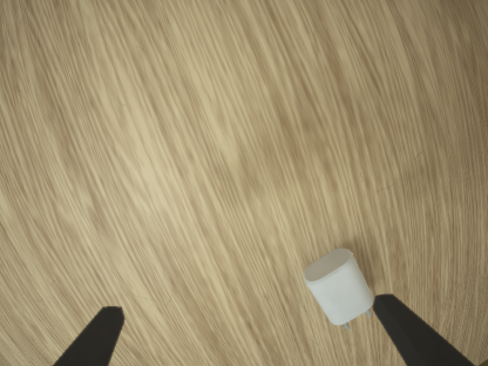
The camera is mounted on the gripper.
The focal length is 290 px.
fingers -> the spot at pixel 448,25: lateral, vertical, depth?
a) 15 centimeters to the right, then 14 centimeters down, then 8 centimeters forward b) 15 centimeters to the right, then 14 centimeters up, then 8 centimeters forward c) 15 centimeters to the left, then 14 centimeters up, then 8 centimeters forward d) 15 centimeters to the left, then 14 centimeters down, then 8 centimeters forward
b
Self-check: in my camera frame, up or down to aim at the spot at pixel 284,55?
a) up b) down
a
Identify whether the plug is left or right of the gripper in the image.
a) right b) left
a
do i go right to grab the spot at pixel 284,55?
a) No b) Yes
b
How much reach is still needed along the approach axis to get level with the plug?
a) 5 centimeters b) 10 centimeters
a
